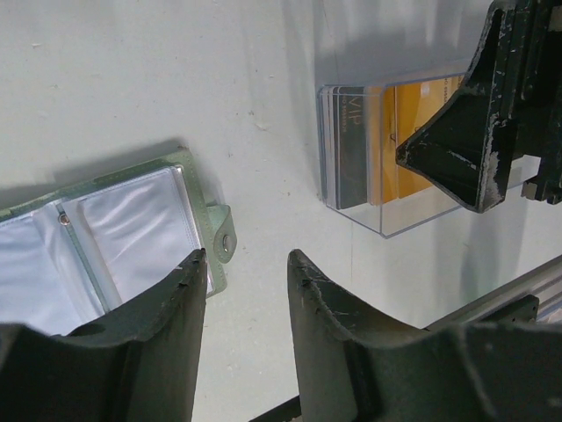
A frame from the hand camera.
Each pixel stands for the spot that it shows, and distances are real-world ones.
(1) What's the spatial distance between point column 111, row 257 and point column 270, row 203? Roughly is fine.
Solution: 4 inches
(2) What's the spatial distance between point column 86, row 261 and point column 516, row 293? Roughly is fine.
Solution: 19 inches
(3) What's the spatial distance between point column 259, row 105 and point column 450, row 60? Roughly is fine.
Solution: 7 inches
